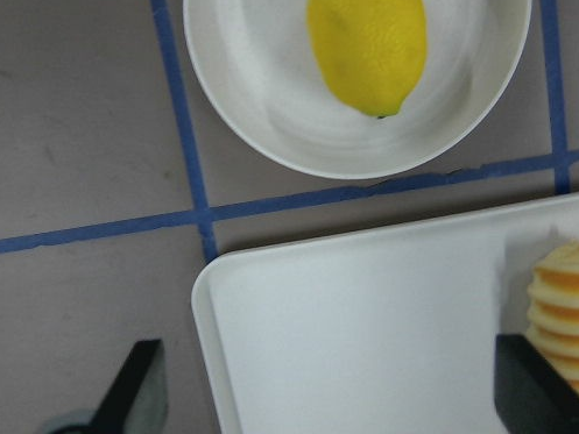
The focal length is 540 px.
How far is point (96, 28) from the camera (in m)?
0.34
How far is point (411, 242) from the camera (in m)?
0.36
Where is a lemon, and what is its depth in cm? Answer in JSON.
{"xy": [366, 8], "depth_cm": 27.5}
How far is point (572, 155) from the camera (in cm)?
35.1
